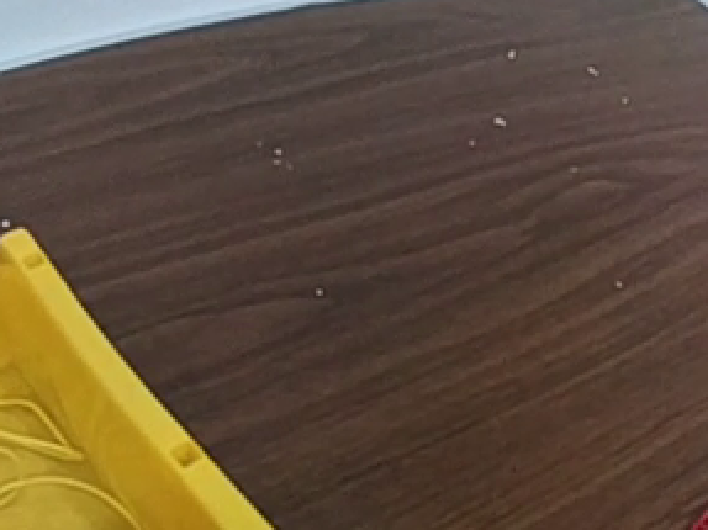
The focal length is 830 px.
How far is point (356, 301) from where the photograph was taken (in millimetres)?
367

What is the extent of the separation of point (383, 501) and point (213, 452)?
0.066 m

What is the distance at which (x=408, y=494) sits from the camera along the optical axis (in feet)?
0.985

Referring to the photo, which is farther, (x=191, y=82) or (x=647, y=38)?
(x=647, y=38)

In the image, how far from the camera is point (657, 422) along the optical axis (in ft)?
1.107

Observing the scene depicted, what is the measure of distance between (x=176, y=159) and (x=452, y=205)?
144 millimetres

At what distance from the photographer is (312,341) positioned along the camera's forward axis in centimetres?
34.8

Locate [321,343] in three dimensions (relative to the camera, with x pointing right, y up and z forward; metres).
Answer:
(-0.013, -0.033, 0.347)

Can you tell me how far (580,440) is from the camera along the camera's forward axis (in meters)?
0.328

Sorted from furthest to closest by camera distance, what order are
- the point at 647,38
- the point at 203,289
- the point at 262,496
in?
the point at 647,38
the point at 203,289
the point at 262,496

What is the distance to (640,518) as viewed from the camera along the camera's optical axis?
0.302 m

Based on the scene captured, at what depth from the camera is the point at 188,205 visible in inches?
15.66

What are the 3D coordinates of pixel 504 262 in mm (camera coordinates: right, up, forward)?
(73, 1, 398)

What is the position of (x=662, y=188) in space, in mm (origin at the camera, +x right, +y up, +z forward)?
(179, 48, 465)

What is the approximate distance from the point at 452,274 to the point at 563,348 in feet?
0.205

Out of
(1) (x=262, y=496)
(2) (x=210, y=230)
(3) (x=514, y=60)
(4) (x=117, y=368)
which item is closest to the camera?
(4) (x=117, y=368)

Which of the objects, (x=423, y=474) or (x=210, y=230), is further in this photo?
(x=210, y=230)

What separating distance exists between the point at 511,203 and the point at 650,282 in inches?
3.28

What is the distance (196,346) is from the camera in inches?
13.31

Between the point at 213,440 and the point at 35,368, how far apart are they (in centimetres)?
7.2

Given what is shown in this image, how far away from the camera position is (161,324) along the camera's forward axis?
0.344 metres

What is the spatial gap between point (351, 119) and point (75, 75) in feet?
0.542

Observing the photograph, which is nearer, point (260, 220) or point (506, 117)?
point (260, 220)
